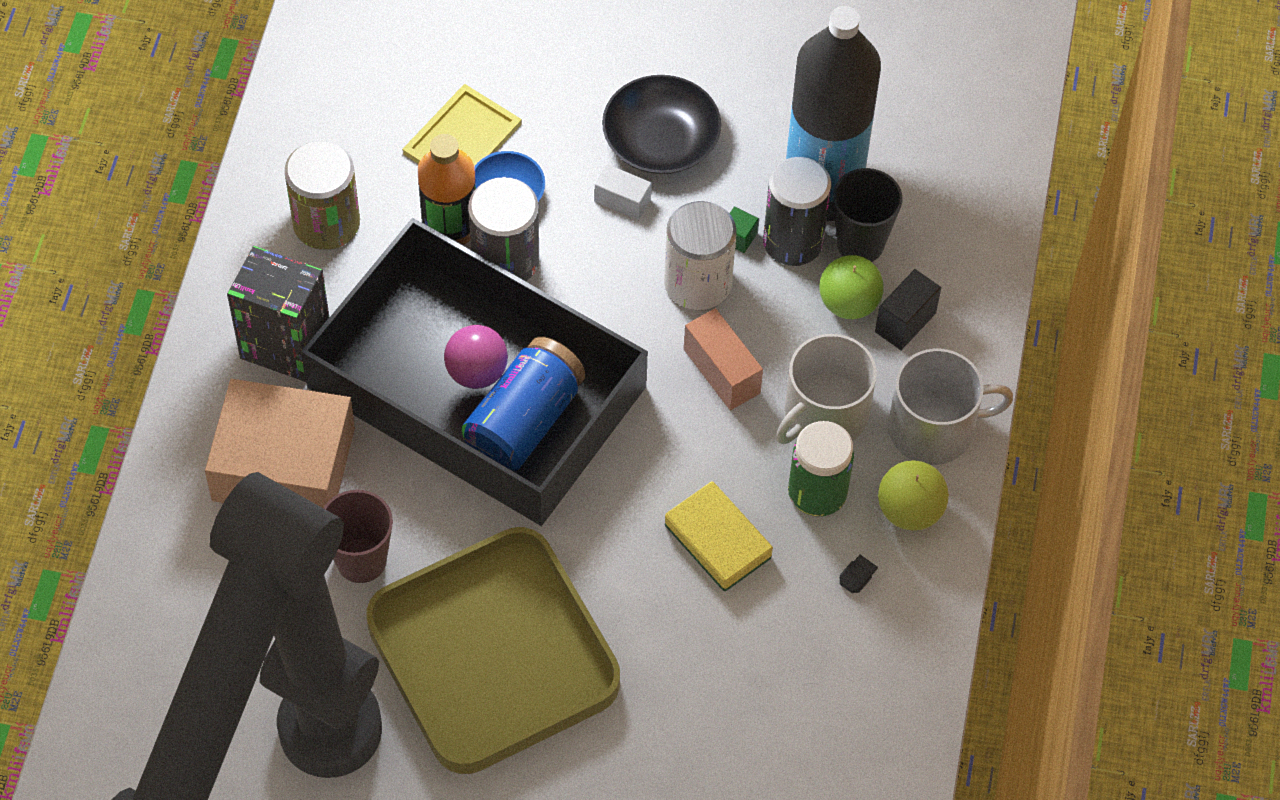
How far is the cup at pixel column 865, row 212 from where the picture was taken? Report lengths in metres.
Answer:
3.15
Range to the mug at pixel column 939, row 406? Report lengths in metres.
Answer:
3.05
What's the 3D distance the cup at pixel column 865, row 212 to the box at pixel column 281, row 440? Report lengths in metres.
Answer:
0.69
